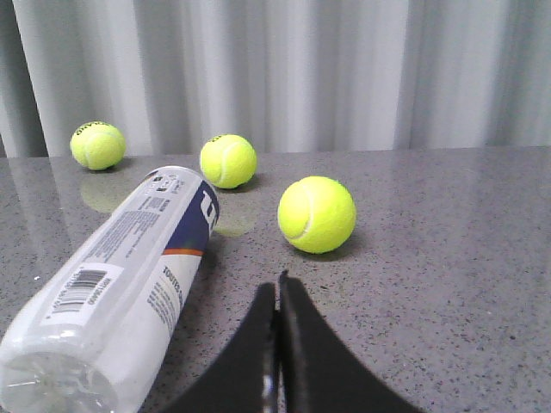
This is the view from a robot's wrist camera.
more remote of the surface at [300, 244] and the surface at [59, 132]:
surface at [59, 132]
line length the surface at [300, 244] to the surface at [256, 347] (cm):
27.1
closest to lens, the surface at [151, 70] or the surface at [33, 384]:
surface at [33, 384]
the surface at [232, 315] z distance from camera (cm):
29.5
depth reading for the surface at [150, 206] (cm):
29.4
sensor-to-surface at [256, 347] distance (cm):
8.0
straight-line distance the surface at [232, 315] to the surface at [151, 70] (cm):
44.9
